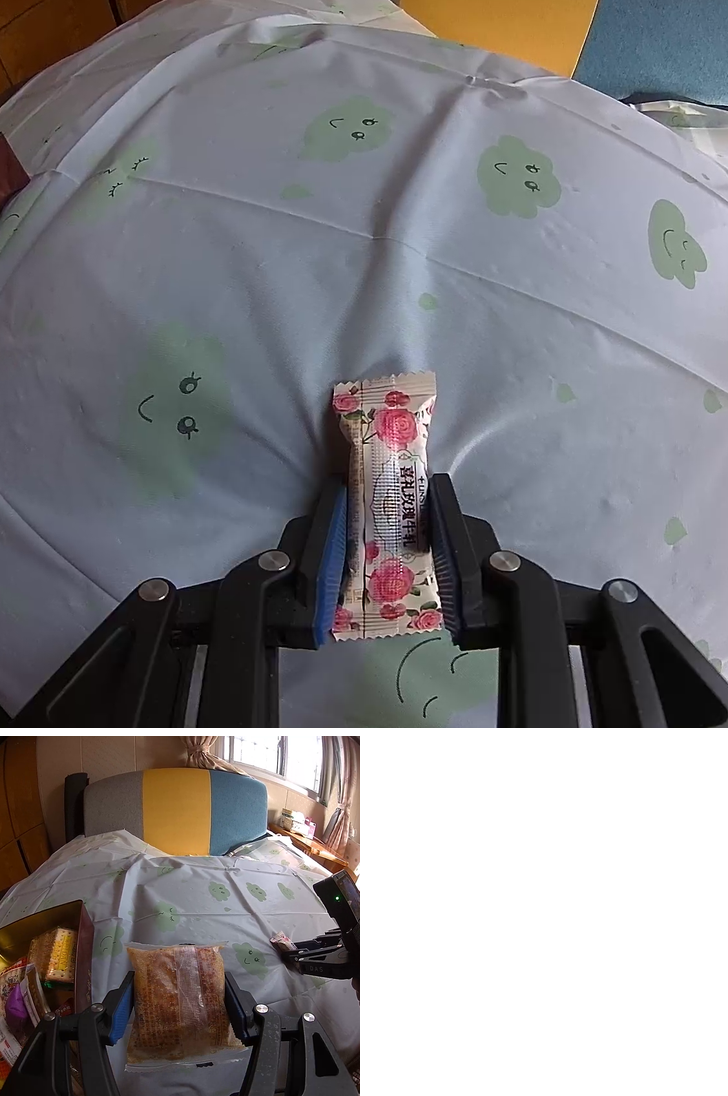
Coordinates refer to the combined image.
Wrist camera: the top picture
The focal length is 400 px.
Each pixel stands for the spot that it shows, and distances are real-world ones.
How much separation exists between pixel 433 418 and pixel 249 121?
0.636 ft

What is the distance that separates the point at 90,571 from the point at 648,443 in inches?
8.50

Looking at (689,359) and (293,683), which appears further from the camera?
(689,359)

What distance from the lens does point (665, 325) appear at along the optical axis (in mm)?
144

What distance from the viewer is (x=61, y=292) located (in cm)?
14.9

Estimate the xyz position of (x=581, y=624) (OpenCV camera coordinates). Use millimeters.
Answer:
(42, 51, 57)

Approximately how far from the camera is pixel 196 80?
0.720 ft

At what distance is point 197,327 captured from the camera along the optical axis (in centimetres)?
14.2

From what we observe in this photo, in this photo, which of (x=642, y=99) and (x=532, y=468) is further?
(x=642, y=99)

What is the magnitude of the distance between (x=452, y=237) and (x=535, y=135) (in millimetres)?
110

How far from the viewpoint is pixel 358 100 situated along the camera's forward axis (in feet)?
0.657

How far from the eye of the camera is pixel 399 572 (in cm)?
10.2

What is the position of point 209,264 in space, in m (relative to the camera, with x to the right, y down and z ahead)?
(-0.064, -0.041, 0.153)

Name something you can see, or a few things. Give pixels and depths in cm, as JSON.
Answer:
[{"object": "small rose-print candy packet", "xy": [388, 445], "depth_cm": 11.6}]

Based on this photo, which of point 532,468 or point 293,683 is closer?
point 293,683

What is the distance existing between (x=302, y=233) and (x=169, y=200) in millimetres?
76

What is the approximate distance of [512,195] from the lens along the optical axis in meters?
0.170

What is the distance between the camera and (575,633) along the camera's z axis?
0.057 meters
